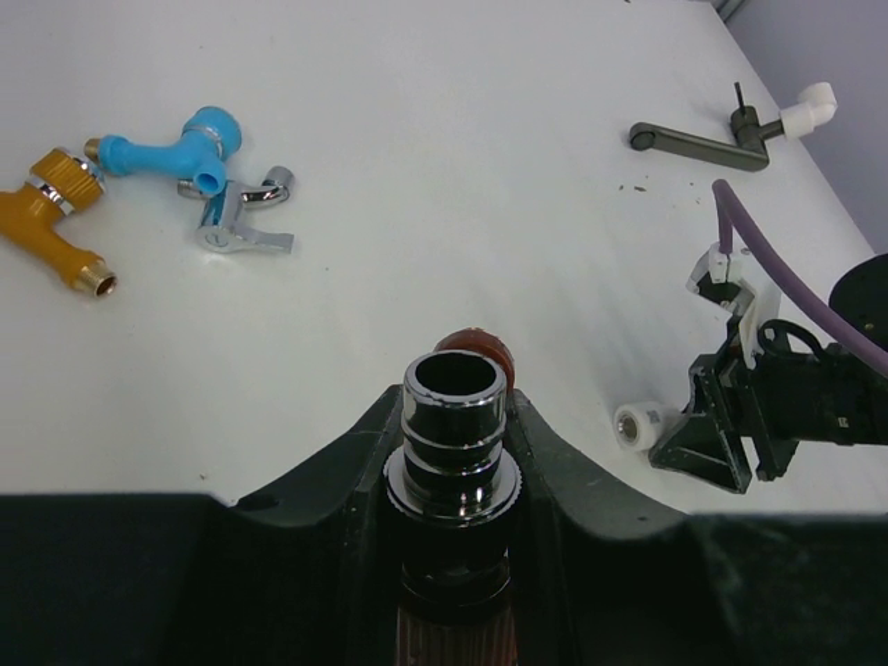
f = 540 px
Question: If the left and right halves of the photo were swapped, would the orange faucet at (63, 186) end up in the right half?
Answer: yes

Question: Suppose the robot wants the light blue faucet at (196, 158) to leave its view as fast as possible. Should it rotate the camera left or right?
Answer: right

